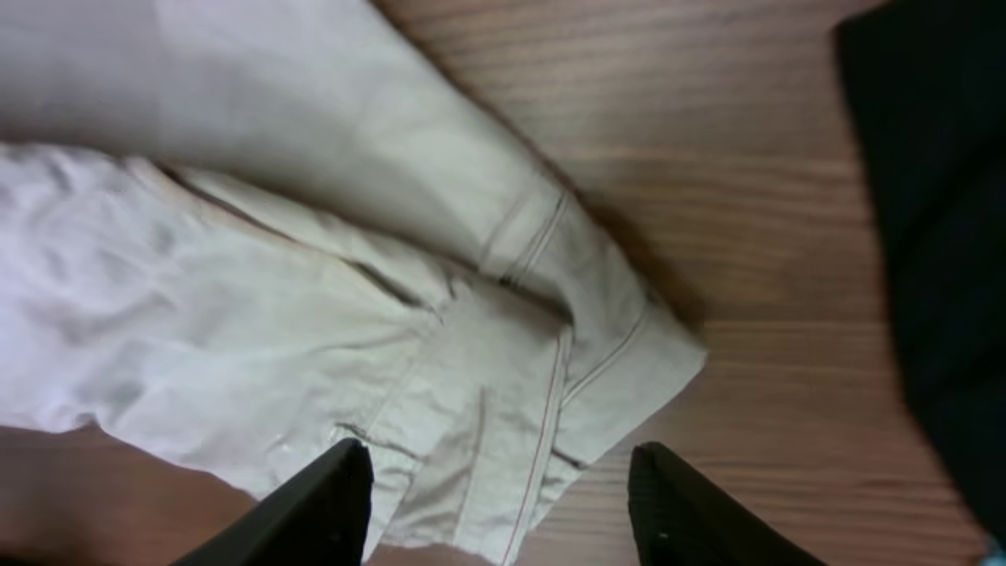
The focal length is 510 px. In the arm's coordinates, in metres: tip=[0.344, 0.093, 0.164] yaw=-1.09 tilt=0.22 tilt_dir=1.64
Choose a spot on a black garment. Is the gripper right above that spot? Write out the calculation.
Black garment: at (923, 47)
Spot straight below the gripper: (568, 243)
Error right in the image ≈ 0.133 m
Error up in the image ≈ 0.084 m
Image right, in the arm's axes = (cos(yaw), sin(yaw)) = (cos(-1.09), sin(-1.09)) = (0.462, -0.887)
Image up, in the arm's axes = (-sin(yaw), cos(yaw)) = (0.887, 0.462)
Move = error right · image right + error up · image up = 0.133 · (0.462, -0.887) + 0.084 · (0.887, 0.462) = (0.136, -0.079) m
Goal = tip + move = (0.344, 0.093) + (0.136, -0.079) = (0.480, 0.014) m
Distance to move = √(0.136² + (-0.079)²) = 0.157 m
Lined up (within 0.02 m)? 0.157 ≥ 0.02, so no
